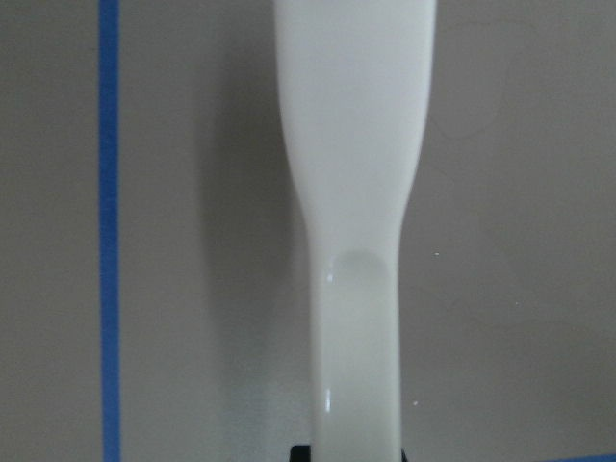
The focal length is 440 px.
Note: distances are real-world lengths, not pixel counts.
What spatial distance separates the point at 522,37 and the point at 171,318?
0.272m

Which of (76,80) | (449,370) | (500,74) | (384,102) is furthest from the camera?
(449,370)

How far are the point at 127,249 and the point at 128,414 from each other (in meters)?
0.101

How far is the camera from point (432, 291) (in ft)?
0.952

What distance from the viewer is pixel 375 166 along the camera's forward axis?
123 mm

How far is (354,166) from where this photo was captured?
0.402ft

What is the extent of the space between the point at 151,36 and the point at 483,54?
192mm

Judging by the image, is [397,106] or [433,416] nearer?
[397,106]

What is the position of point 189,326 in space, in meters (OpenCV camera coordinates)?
(-0.071, 0.058, 0.265)

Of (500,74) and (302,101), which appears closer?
(302,101)

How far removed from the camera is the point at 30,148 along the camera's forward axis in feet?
0.768

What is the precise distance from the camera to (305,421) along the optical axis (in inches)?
11.35

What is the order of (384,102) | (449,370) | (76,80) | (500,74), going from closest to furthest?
(384,102)
(76,80)
(500,74)
(449,370)

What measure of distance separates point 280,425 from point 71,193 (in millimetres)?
188

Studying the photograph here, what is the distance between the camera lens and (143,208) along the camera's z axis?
9.79 inches

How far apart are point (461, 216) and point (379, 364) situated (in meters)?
0.183

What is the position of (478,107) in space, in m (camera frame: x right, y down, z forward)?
(0.105, -0.076, 0.275)

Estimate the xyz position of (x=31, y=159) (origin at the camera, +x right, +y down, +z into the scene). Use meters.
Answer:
(-0.147, -0.037, 0.235)

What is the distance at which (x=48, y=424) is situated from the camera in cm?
25.9

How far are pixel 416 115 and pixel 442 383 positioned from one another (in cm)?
23.0

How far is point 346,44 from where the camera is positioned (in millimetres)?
120

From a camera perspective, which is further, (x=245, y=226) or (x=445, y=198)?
(x=445, y=198)

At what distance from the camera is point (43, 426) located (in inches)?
10.18
